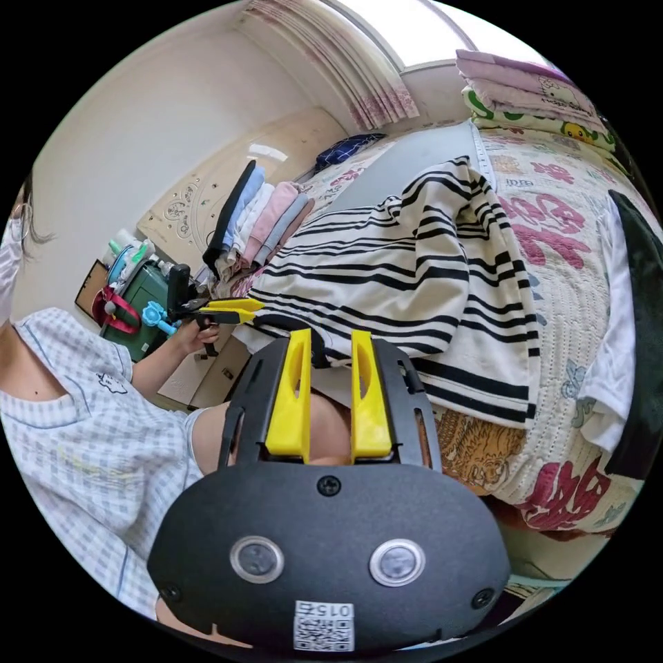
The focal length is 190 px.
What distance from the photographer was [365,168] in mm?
776

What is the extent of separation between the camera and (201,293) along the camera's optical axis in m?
0.873

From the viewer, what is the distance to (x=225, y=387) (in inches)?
41.59

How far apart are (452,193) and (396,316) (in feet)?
0.690

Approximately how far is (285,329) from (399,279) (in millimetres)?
214

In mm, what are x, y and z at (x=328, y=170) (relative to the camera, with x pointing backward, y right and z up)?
(-1173, -26, 1262)

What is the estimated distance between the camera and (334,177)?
3.058 feet

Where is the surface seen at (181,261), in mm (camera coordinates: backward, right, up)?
(-1082, -1071, 528)

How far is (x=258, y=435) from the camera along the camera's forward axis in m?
0.061

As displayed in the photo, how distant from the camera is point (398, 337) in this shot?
8.86 inches

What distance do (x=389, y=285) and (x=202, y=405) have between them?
1208 millimetres

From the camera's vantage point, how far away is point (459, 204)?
21.6 centimetres

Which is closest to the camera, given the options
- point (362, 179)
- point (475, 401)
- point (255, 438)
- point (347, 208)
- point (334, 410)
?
point (255, 438)

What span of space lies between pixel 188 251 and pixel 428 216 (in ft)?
5.011

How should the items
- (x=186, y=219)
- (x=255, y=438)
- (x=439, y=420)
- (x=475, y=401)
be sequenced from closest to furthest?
(x=255, y=438), (x=475, y=401), (x=439, y=420), (x=186, y=219)

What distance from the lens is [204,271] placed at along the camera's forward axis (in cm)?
118.7

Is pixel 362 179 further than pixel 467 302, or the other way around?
pixel 362 179

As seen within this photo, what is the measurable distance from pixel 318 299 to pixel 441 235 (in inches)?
8.79

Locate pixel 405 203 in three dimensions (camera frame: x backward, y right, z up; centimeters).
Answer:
(-26.2, 12.1, 21.5)

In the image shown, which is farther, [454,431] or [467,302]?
[467,302]

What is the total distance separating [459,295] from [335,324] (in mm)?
176

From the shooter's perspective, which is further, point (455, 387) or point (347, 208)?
point (347, 208)

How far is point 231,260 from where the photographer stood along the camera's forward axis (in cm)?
58.2
